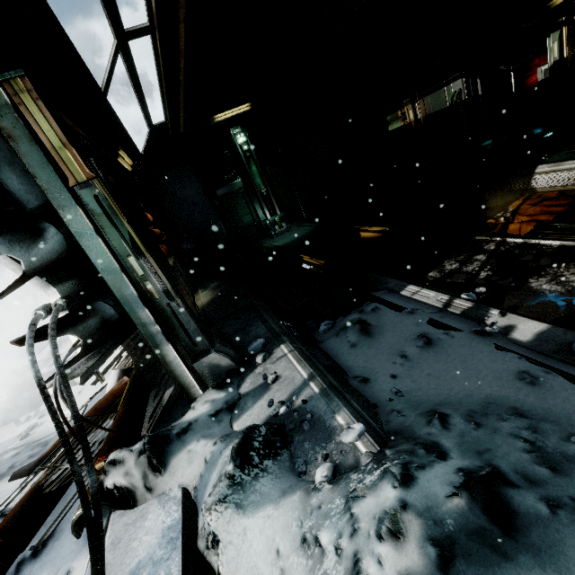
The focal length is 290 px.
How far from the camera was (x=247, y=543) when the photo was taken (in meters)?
1.40

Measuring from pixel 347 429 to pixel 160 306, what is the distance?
5.71 feet

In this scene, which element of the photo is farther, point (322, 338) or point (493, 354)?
point (322, 338)

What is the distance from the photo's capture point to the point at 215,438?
2.14 m

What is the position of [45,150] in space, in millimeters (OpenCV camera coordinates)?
(-1737, -983, 2062)

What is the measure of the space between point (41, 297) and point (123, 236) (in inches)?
537

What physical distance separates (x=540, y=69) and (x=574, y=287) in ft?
23.4

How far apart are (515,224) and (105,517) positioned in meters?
5.53

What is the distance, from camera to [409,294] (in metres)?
3.72

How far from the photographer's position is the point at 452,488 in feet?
3.91

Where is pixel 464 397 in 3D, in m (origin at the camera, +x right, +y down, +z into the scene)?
(1.30, 0.81, 2.11)

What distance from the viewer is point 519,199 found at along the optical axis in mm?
4820

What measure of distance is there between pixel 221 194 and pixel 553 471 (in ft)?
36.0

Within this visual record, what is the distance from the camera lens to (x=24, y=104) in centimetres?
168

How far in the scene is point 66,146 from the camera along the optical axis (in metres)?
1.82

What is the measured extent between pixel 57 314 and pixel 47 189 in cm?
89

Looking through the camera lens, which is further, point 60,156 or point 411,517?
point 60,156

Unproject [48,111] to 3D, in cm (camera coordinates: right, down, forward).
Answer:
(-144, -106, 173)

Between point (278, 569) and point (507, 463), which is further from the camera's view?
point (507, 463)

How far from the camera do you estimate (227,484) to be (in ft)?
5.27

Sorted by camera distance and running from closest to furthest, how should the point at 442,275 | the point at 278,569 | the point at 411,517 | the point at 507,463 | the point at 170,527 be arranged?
the point at 411,517 < the point at 278,569 < the point at 507,463 < the point at 170,527 < the point at 442,275

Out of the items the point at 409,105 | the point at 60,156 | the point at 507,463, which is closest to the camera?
the point at 507,463

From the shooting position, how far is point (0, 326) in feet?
37.6
